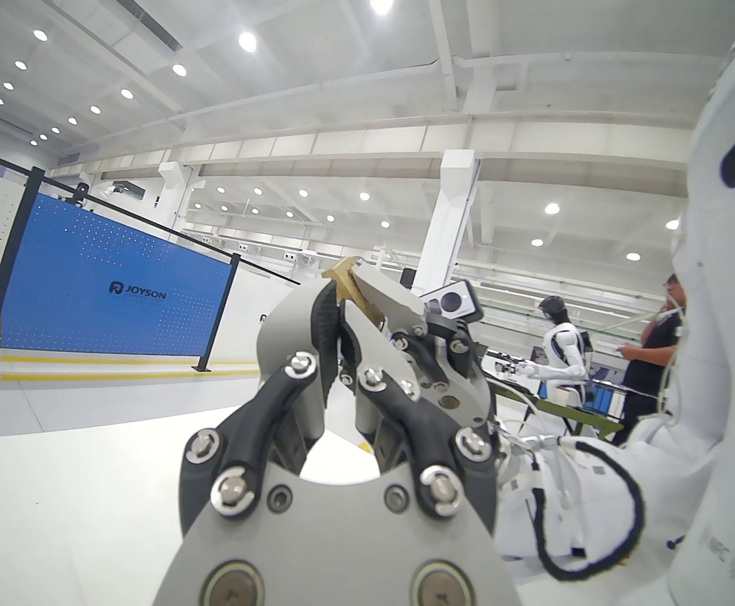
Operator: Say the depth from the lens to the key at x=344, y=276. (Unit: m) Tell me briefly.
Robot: The key at x=344, y=276 is at a depth of 0.173 metres.
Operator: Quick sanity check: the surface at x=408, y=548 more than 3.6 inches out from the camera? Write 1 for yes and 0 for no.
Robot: 0
